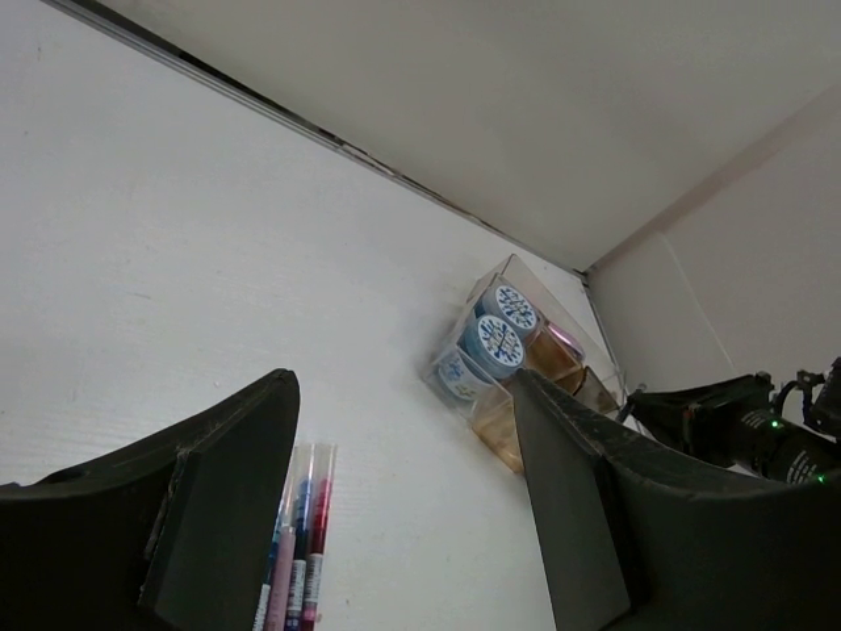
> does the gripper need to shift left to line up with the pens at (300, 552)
yes
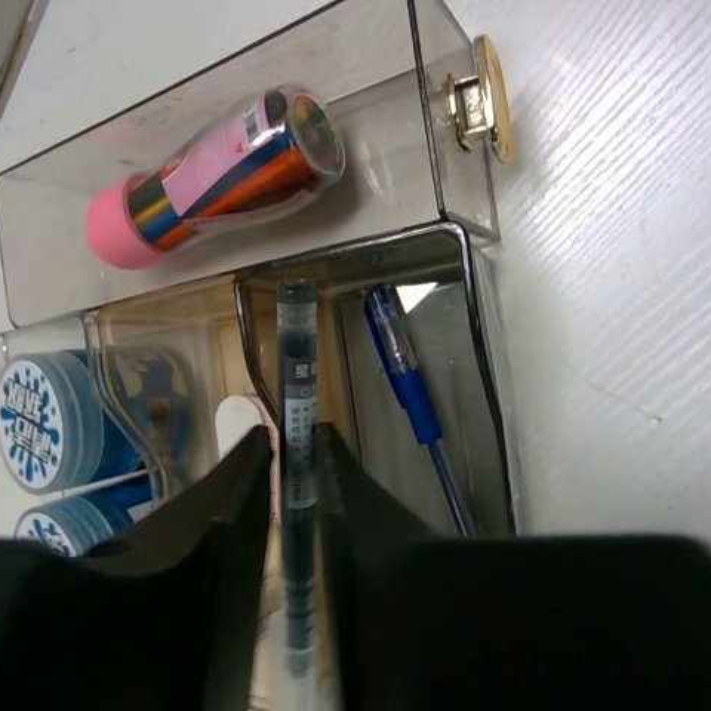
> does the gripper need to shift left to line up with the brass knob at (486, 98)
no
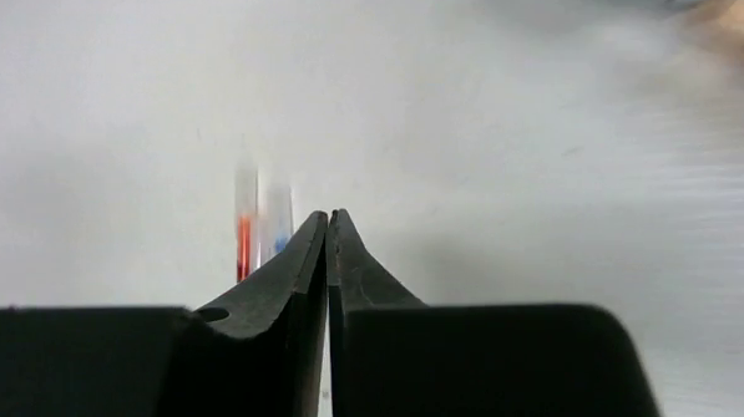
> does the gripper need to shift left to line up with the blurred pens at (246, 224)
yes
